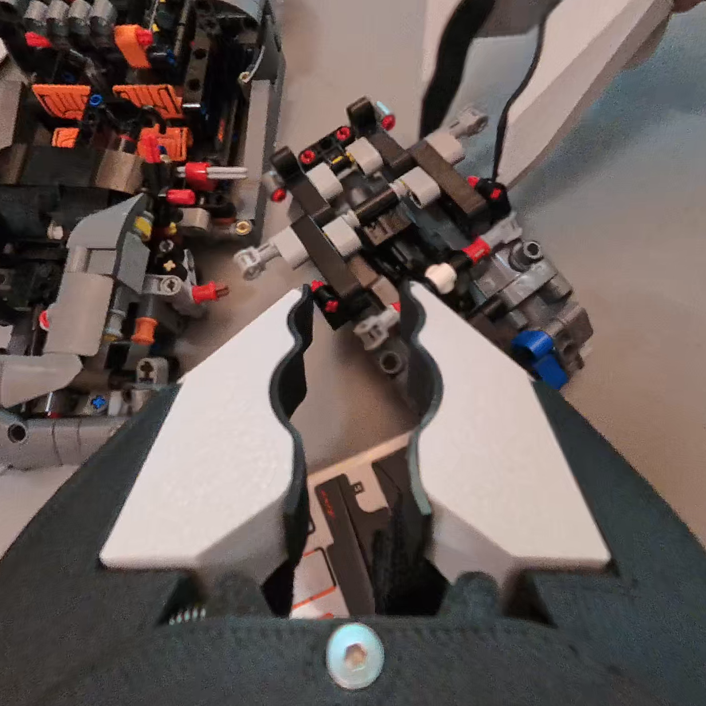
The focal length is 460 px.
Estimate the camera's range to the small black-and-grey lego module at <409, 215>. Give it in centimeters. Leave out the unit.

15.7

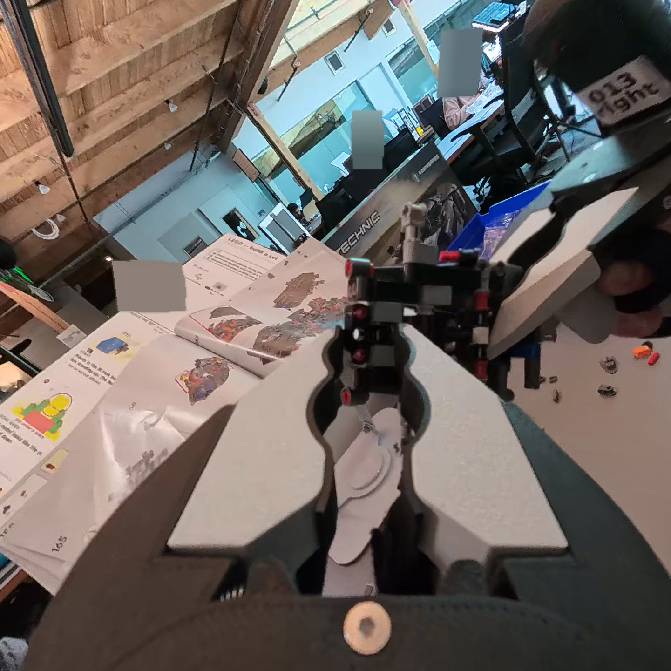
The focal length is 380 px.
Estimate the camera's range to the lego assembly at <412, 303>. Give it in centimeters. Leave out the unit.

15.3

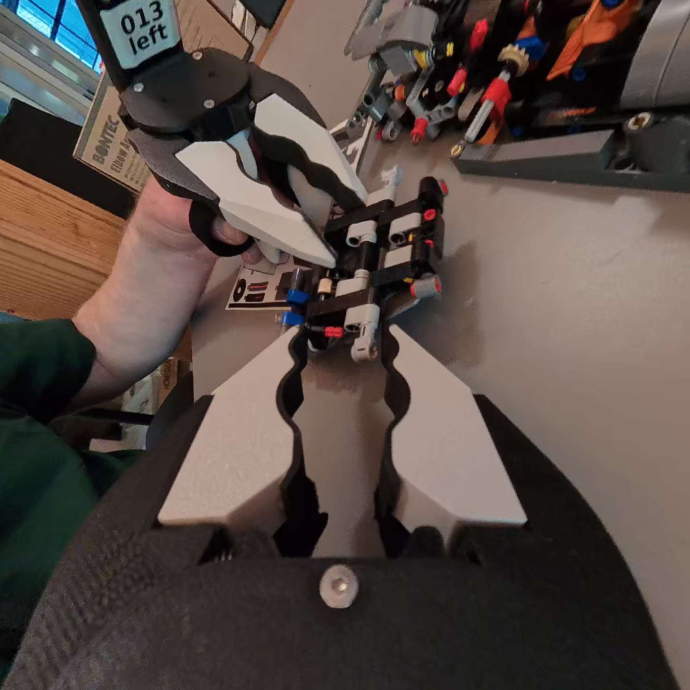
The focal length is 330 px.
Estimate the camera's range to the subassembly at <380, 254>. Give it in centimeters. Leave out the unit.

15.2

